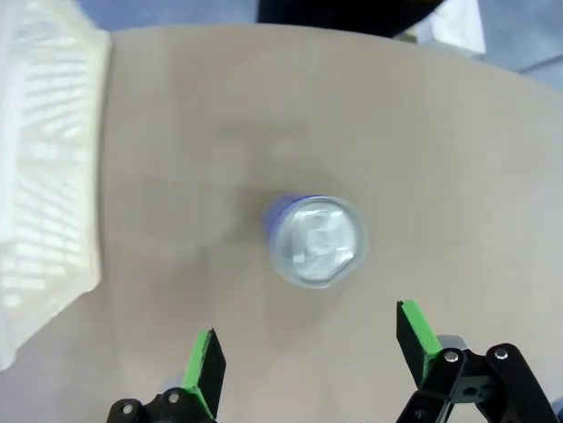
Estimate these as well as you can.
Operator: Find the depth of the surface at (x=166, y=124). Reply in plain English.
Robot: The surface at (x=166, y=124) sits about 11.3 in away.
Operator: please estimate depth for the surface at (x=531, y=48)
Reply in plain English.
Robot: Estimated at 47.8 in.
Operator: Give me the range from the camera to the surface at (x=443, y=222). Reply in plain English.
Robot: Its depth is about 13.2 in.
